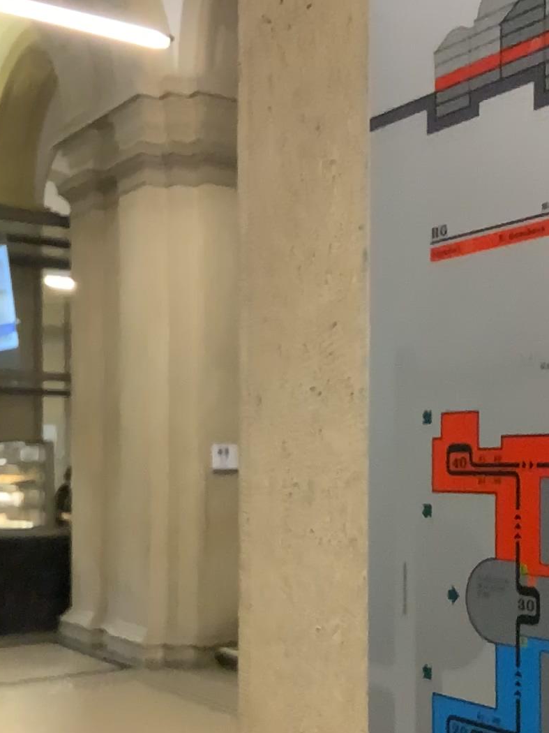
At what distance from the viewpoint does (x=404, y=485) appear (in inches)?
31.1

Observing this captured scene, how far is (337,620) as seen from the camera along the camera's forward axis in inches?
34.0

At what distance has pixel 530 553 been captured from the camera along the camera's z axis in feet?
2.23

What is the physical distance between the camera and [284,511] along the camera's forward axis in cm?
92

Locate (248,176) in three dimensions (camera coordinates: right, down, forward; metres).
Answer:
(-0.02, -0.17, 1.01)

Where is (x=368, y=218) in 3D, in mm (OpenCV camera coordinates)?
(70, -110, 848)

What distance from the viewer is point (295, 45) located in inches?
37.3

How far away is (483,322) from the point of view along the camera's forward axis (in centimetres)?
73

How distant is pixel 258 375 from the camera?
98 centimetres

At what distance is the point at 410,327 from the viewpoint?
0.79m

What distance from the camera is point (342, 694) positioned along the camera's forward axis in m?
0.86

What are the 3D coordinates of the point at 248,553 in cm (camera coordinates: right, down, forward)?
(-2, 16, 97)
